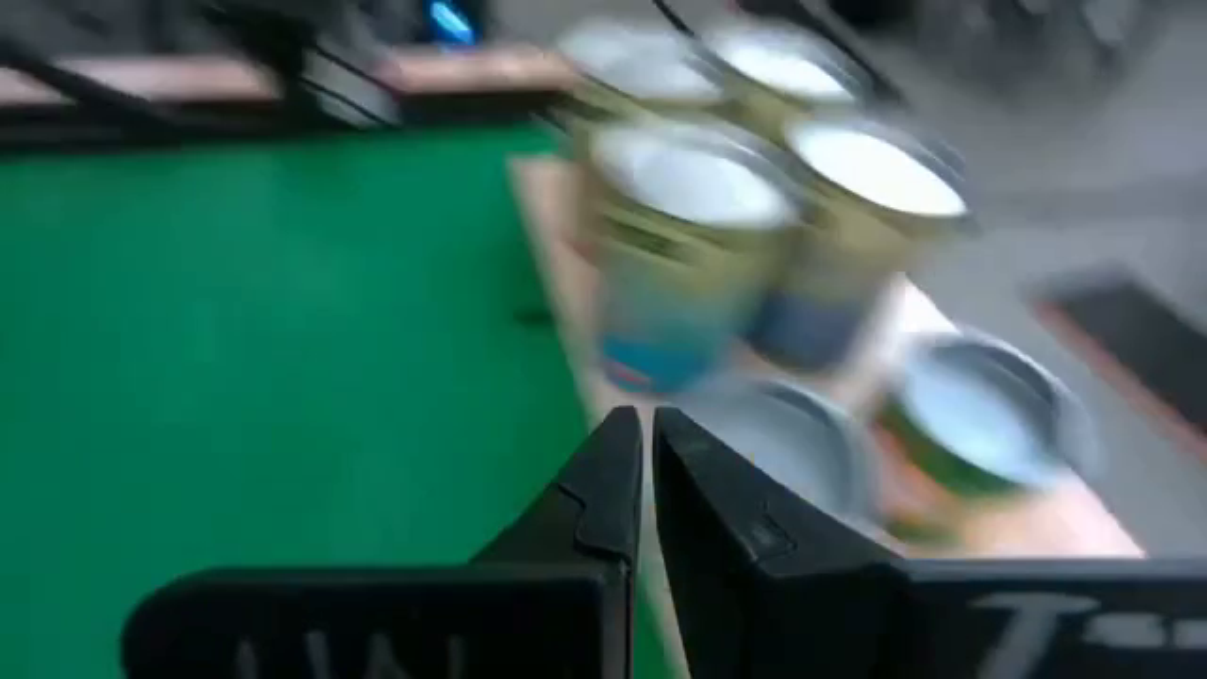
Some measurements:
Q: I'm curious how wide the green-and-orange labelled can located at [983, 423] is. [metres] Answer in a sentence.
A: The real-world width of the green-and-orange labelled can located at [983, 423] is close to 0.069 m.
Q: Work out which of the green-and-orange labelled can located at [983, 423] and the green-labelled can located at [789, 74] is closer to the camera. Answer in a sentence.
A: Of the green-and-orange labelled can located at [983, 423] and the green-labelled can located at [789, 74], the shallower in depth is the green-and-orange labelled can.
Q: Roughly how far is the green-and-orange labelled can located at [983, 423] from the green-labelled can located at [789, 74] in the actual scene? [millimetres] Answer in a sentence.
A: distance from the green-and-orange labelled can located at [983, 423] to the green-labelled can located at [789, 74] is roughly 182 mm
